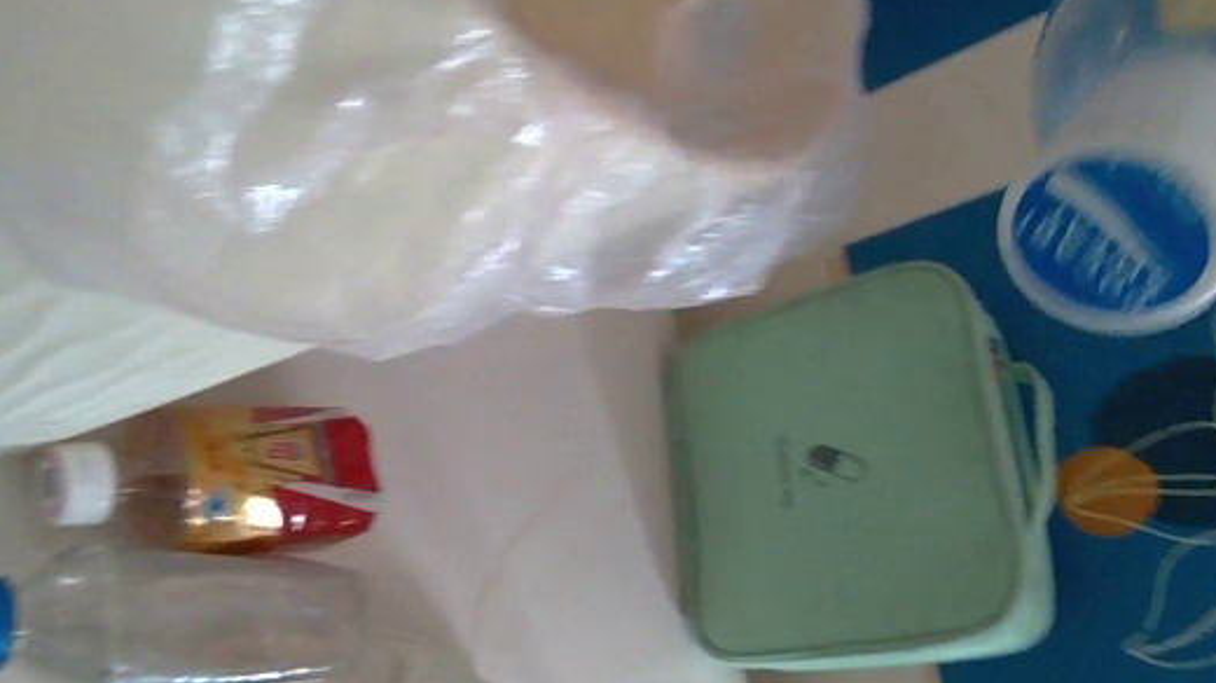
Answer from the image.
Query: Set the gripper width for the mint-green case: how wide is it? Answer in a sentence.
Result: I'd estimate 0.25m.
